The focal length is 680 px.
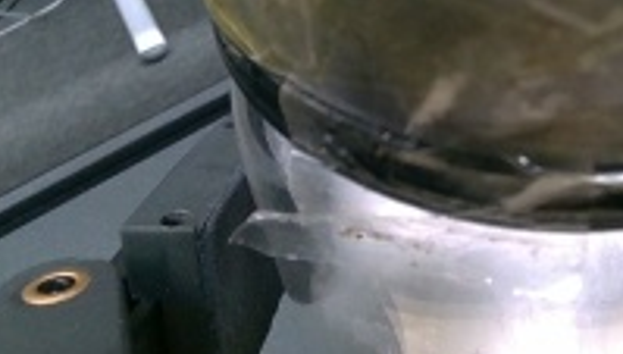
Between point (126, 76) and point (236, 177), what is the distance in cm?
162.6

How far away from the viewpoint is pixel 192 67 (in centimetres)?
161.5

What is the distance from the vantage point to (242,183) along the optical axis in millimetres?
85

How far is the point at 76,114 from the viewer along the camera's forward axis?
1601 millimetres

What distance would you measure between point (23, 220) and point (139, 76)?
1506mm

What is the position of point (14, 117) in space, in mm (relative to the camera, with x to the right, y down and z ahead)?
(-645, -137, 1639)

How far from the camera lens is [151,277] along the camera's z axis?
7.8cm

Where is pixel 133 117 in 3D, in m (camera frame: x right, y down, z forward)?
(-0.374, -0.132, 1.550)

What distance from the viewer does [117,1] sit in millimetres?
1764

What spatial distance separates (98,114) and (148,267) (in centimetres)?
157.6

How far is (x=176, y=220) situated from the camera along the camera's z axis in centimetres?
7.9

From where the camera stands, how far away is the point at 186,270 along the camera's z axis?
0.077 m

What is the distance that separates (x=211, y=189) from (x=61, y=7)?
1.952 meters

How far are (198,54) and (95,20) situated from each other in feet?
1.123

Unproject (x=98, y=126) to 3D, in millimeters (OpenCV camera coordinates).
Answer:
(-446, -112, 1561)

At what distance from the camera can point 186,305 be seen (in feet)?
0.257

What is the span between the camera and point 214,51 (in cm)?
163.1
